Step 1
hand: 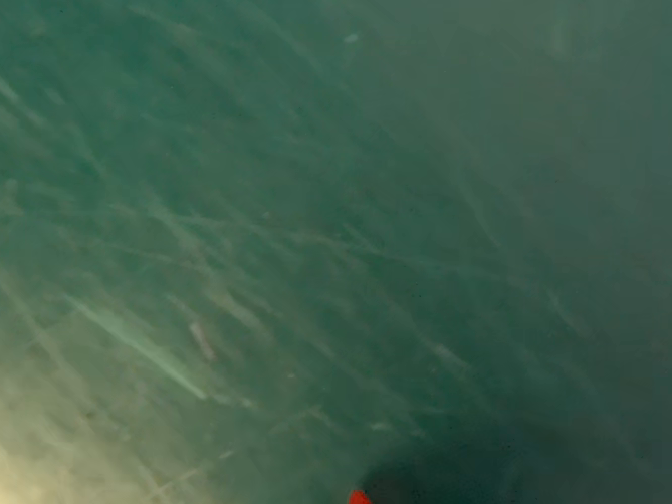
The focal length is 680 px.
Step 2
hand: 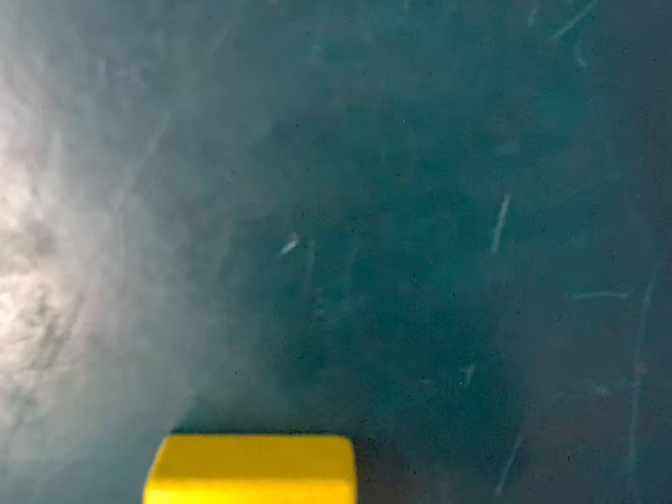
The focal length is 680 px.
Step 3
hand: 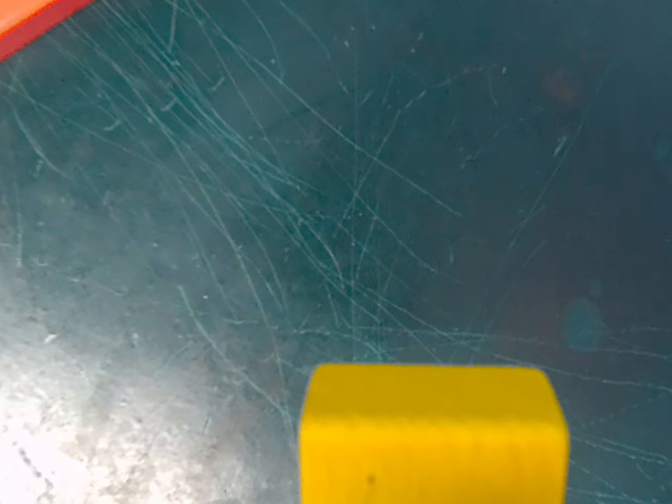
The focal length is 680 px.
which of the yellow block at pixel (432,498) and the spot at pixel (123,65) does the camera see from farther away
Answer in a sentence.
Of the pair the yellow block at pixel (432,498) and the spot at pixel (123,65), the one farther out is the spot at pixel (123,65).
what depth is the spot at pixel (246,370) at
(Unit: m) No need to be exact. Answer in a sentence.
The camera sees the spot at pixel (246,370) at a depth of 0.16 m.
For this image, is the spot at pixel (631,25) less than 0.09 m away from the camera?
No.
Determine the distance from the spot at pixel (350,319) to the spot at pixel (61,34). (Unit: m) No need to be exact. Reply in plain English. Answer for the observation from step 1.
Straight-line distance, the spot at pixel (350,319) to the spot at pixel (61,34): 0.06 m.
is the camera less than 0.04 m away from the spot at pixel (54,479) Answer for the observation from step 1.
No.
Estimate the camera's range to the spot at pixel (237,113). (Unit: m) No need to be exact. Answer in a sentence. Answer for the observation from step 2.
The camera sees the spot at pixel (237,113) at a depth of 0.10 m.
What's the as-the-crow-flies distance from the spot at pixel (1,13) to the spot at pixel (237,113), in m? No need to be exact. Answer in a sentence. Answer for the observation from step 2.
The actual distance between the spot at pixel (1,13) and the spot at pixel (237,113) is close to 0.03 m.
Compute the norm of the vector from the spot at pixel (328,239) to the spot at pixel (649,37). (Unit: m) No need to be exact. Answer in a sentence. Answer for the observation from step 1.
Taking depth into account, the spot at pixel (328,239) and the spot at pixel (649,37) are 0.06 m apart.
